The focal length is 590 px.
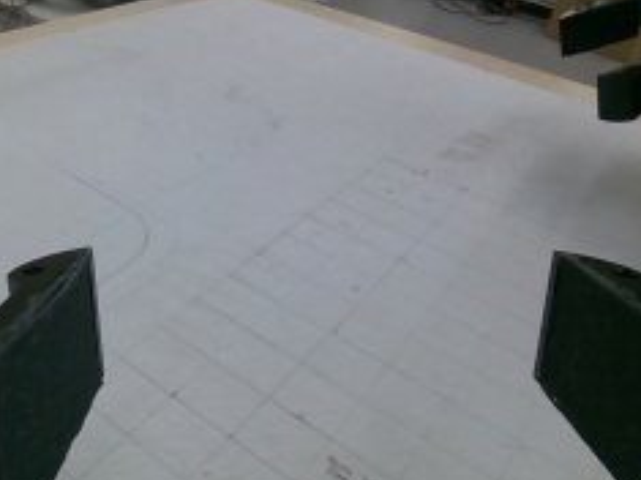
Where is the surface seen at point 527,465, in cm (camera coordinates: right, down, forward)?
(6.4, 7.1, 19.0)

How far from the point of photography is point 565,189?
343mm

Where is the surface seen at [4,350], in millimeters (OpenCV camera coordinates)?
(-37, 13, 65)

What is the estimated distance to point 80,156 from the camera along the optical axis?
29.3 cm

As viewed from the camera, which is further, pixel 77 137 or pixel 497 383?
pixel 77 137

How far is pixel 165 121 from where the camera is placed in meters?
0.337

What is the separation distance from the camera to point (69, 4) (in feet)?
7.455

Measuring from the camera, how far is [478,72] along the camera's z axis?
1.589 feet

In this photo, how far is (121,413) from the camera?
17.8cm

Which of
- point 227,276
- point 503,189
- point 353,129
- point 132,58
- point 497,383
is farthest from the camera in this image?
point 132,58

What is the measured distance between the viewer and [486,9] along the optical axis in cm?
327.3

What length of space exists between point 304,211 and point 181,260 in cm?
6.9

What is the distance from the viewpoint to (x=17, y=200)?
255 millimetres

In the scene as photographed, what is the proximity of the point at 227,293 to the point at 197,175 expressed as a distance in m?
0.087

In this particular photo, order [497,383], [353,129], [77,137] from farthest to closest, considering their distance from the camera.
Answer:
1. [353,129]
2. [77,137]
3. [497,383]

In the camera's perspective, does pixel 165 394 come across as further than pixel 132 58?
No

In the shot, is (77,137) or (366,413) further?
(77,137)

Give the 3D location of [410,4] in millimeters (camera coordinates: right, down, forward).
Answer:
(460, -1231, 3182)

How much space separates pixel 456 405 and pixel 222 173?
0.536 feet

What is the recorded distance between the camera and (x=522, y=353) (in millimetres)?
230

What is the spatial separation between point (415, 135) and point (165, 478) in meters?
0.266

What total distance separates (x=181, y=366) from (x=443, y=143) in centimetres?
23.2

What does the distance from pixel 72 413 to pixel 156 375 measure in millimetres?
111
